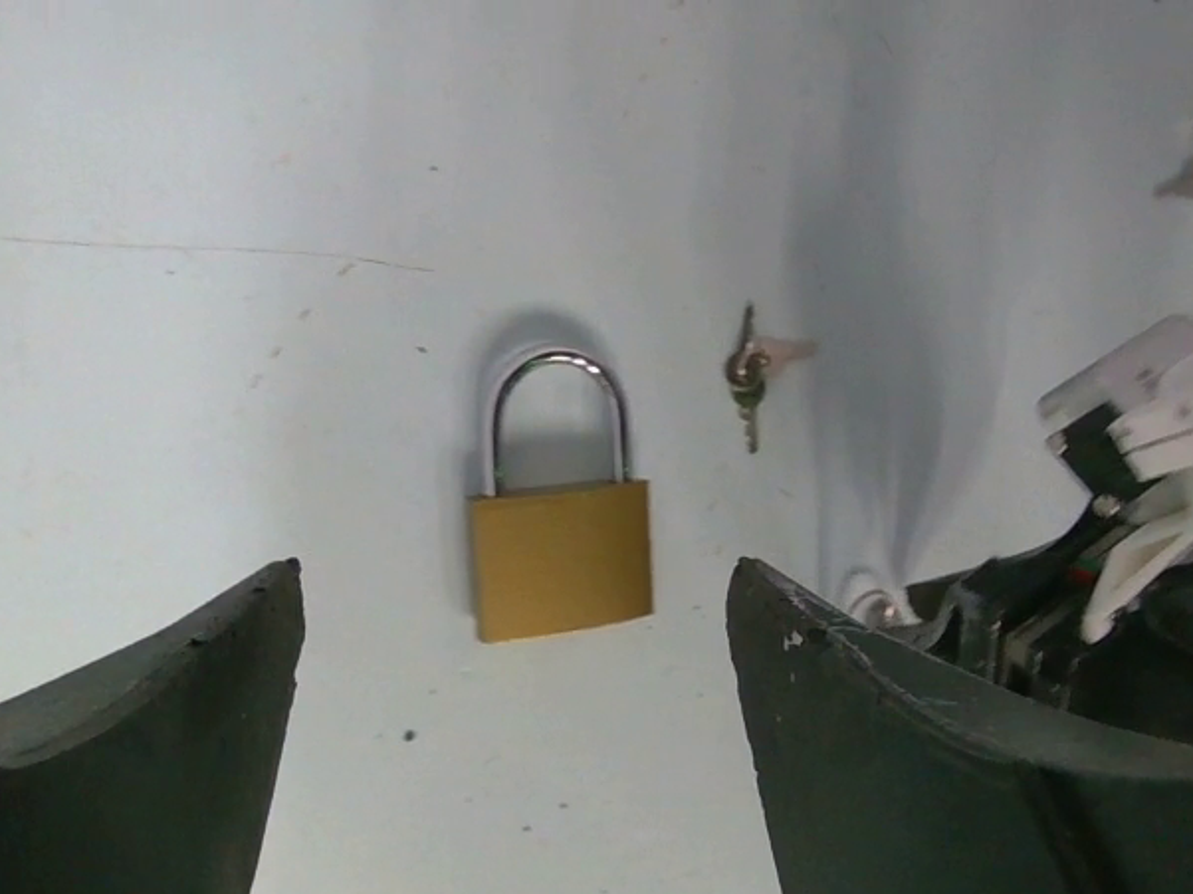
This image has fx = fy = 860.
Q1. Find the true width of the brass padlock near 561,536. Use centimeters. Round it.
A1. Maybe 6 centimeters.

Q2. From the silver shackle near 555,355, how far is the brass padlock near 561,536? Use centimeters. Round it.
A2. Looks like 6 centimeters.

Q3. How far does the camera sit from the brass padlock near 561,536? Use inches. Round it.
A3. The brass padlock near 561,536 sits about 12 inches away.

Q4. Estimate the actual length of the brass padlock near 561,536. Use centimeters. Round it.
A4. 10 centimeters or so.

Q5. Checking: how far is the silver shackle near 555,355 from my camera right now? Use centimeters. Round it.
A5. Looks like 30 centimeters.

